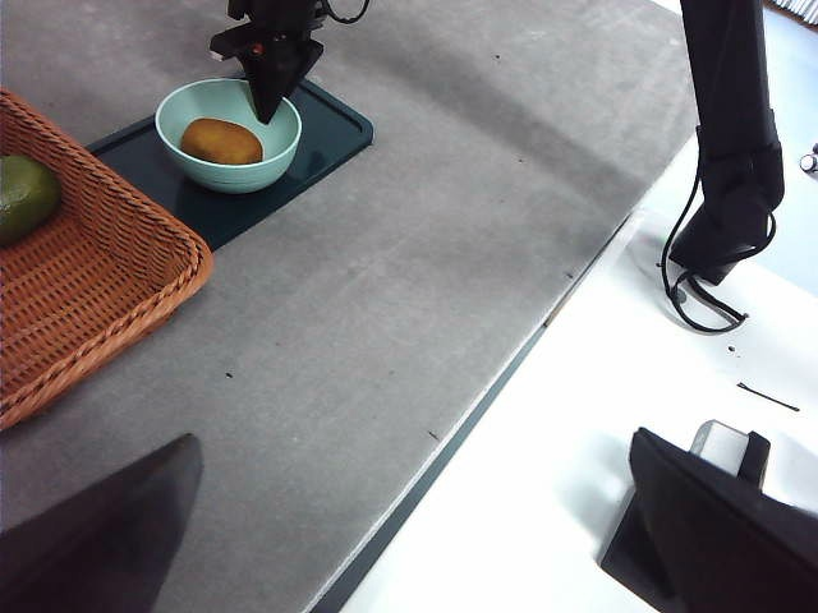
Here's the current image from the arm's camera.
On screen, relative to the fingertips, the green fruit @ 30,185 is higher.
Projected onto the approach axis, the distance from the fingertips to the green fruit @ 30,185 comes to 32.9 cm.
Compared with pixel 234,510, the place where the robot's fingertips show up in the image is higher.
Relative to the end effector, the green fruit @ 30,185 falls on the left.
